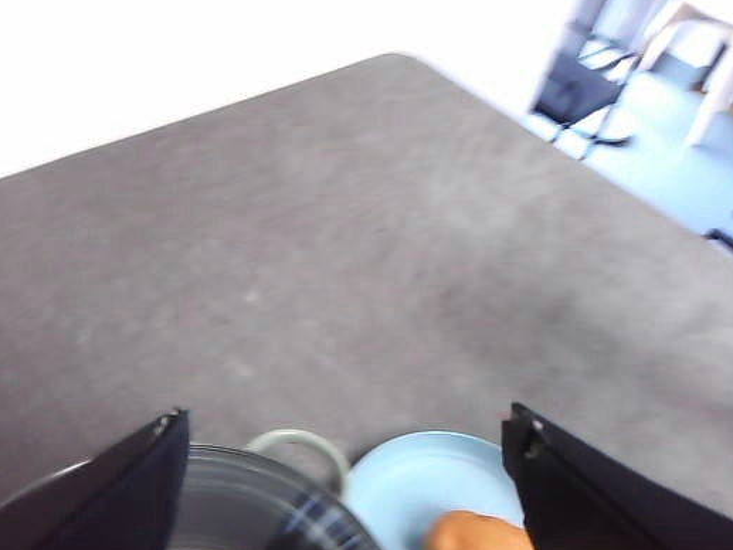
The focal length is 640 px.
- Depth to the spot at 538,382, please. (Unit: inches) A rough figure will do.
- Maybe 25 in.
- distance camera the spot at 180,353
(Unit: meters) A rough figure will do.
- 0.57 m.
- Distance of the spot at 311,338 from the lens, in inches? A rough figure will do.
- Approximately 24 in.
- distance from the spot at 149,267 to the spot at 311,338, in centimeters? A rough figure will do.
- Close to 18 cm.
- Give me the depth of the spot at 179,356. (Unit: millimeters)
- 572 mm, roughly.
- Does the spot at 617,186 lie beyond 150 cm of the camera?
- No.
